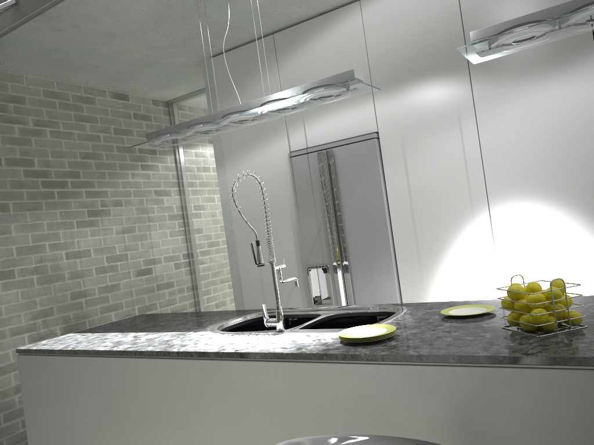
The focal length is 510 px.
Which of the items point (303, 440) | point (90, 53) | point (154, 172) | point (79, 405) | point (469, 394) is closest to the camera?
point (303, 440)

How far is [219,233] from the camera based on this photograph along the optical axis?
535cm

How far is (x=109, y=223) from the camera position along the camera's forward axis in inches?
188

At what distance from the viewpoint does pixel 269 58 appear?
4.11 meters

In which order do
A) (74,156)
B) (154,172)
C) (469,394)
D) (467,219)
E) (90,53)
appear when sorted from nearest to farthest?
(469,394) < (467,219) < (90,53) < (74,156) < (154,172)

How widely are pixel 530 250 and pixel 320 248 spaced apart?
1.47m

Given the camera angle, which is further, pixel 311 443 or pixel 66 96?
pixel 66 96

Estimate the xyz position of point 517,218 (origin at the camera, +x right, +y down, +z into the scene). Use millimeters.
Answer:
(1374, -24, 3210)

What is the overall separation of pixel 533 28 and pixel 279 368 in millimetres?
1573

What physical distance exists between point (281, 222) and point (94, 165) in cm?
191

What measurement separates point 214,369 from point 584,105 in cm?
254

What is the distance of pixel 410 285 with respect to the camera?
360cm

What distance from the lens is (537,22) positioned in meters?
1.93

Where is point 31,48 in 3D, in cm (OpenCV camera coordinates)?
(-194, -128, 377)

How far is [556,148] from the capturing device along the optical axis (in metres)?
3.07

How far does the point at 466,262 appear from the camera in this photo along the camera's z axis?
3.39 m

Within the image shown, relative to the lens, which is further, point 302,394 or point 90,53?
point 90,53

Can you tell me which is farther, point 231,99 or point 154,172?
point 154,172

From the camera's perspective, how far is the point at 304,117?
3976 mm

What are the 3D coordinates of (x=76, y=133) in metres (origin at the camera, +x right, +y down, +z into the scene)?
(-1.98, -0.80, 4.61)

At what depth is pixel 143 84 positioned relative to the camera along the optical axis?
16.2ft

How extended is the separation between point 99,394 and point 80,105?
3.08 metres

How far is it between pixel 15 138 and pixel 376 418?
3747mm
